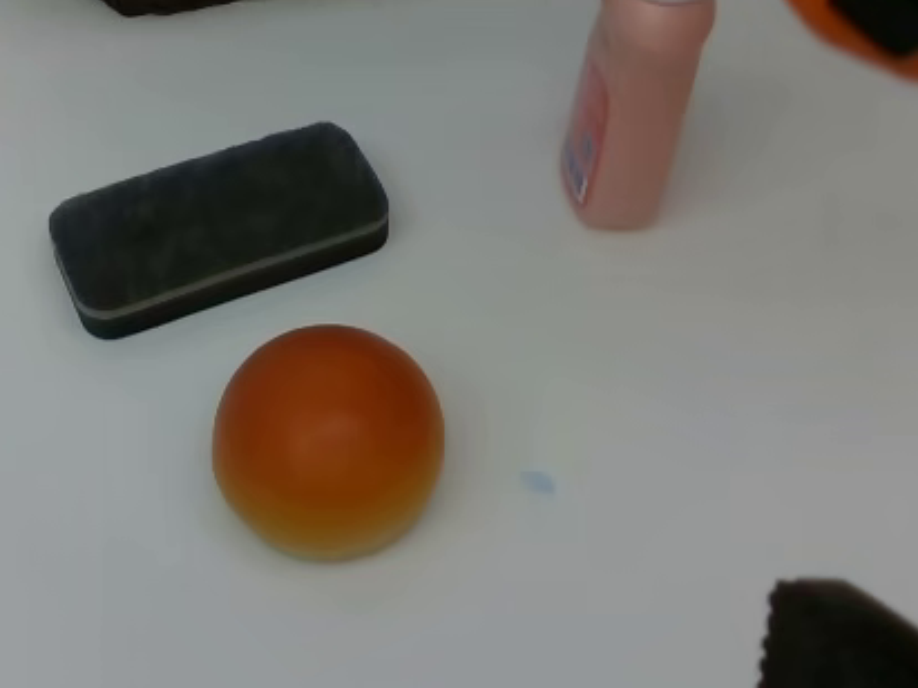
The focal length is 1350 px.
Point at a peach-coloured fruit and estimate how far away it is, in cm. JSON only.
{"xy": [329, 438], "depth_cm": 37.7}
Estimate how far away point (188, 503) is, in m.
0.412
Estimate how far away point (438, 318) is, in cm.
45.8
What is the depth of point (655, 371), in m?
0.447
